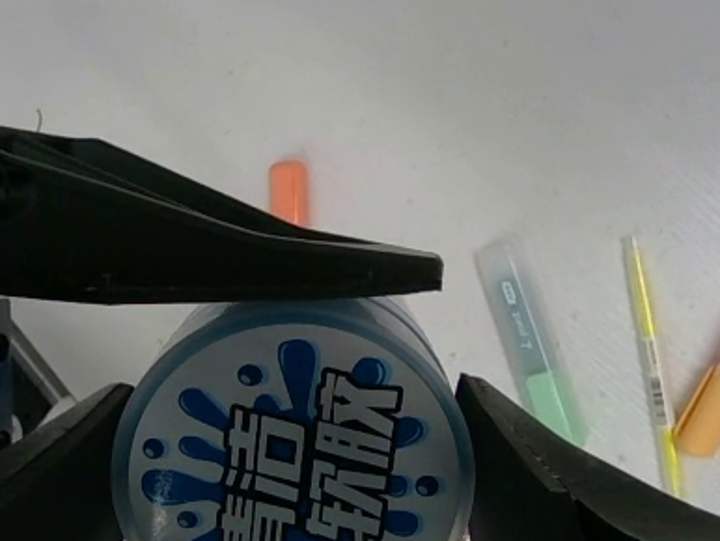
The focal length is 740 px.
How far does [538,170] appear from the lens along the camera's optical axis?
0.415 meters

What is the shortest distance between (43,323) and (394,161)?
0.924 feet

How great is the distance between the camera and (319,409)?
0.387 ft

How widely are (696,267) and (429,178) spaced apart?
0.150 m

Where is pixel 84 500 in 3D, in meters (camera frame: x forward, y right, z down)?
(0.107, -0.041, 0.035)

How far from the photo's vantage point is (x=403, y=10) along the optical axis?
0.445m

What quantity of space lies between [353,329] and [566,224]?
1.034 ft

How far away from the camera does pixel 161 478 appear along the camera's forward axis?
11.8 cm

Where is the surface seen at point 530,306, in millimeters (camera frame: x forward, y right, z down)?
(411, 94, 20)

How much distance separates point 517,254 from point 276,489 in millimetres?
315

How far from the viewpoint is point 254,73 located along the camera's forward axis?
47.6cm

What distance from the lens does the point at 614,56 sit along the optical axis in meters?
0.405

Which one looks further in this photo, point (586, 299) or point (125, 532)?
point (586, 299)

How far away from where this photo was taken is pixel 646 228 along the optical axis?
39.5 cm

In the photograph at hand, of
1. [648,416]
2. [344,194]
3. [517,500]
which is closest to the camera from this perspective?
[517,500]

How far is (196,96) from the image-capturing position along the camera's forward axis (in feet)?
1.604

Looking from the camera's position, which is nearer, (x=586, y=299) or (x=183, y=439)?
(x=183, y=439)
